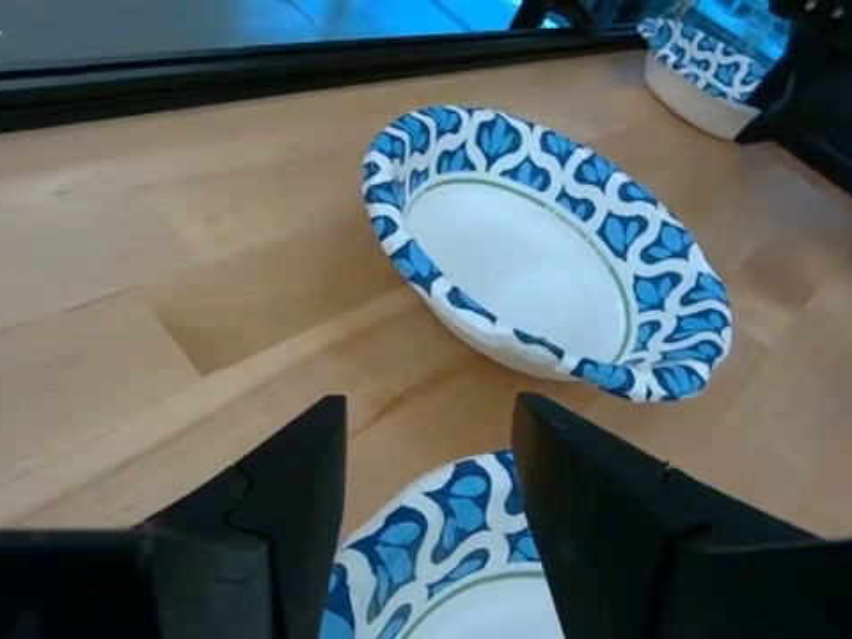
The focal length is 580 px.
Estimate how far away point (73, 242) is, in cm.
21.5
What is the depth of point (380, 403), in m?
0.215
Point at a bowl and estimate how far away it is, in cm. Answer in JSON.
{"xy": [554, 265], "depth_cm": 30.1}
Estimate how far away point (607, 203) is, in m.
0.308
